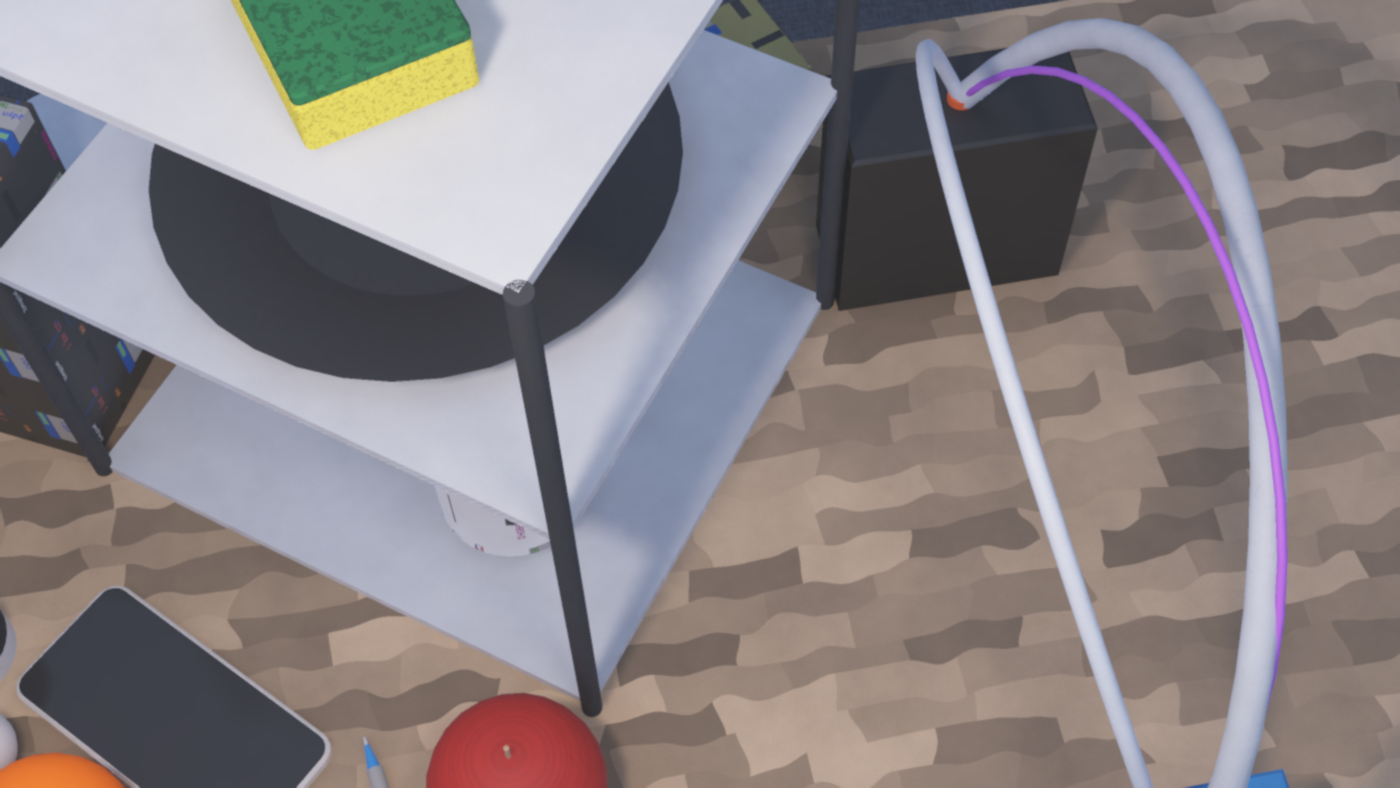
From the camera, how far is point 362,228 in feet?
2.058

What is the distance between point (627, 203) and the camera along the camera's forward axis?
838mm

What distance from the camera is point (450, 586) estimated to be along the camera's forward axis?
3.145 ft

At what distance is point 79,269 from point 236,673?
0.221 metres

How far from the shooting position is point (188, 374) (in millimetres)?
1025

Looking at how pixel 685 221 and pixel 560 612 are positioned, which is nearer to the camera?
pixel 685 221

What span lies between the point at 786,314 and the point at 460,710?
0.283 m

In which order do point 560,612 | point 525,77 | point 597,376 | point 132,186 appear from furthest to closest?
1. point 560,612
2. point 132,186
3. point 597,376
4. point 525,77

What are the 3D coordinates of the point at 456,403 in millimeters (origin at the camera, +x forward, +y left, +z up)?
(802, 104, -4)

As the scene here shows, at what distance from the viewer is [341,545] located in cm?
97.1

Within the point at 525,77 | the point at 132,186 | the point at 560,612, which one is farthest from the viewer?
the point at 560,612

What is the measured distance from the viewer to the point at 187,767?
90.9 cm

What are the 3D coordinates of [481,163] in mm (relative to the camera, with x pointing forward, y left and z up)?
(637, 74, 78)

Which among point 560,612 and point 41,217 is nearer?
point 41,217

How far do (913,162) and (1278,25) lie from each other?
0.342 metres

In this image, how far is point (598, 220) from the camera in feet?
2.743

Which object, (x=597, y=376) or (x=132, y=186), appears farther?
(x=132, y=186)

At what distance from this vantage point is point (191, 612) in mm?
960

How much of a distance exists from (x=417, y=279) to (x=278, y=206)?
0.255ft

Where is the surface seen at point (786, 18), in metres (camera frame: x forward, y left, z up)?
(2.213, -0.102, 0.443)

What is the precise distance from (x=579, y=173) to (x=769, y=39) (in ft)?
1.479

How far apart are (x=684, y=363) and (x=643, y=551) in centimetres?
11.5

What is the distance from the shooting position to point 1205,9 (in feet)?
3.789
